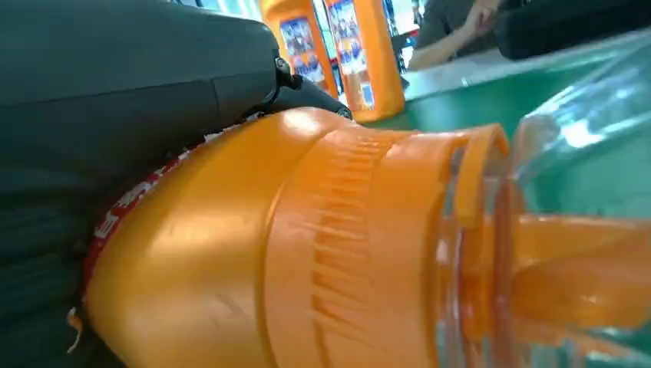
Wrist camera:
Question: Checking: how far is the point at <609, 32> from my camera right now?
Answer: 23.6 in

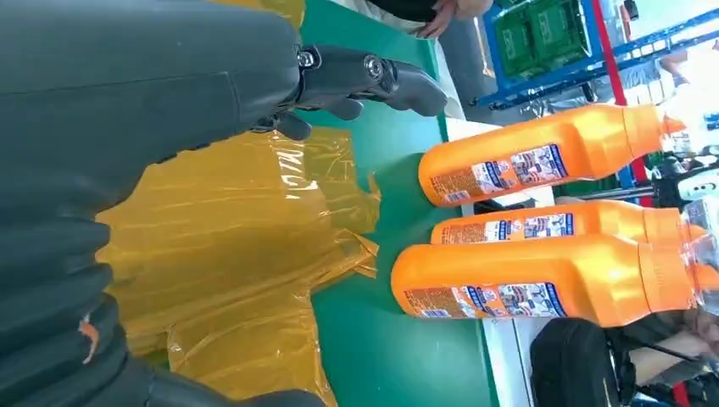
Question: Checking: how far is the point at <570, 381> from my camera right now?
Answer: 25.9 in

